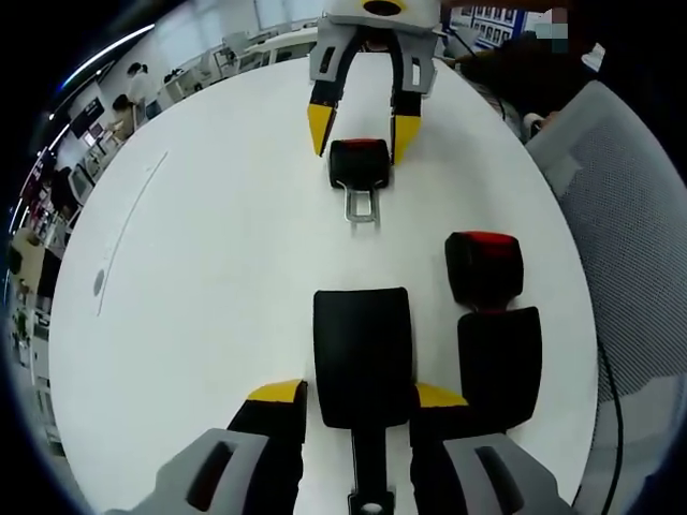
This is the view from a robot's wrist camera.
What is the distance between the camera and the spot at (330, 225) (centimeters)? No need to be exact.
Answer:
About 17 cm from the camera.
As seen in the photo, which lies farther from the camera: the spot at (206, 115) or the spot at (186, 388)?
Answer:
Looks like the spot at (206, 115).
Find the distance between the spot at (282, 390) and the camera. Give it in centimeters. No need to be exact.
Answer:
I'd estimate 10 cm.
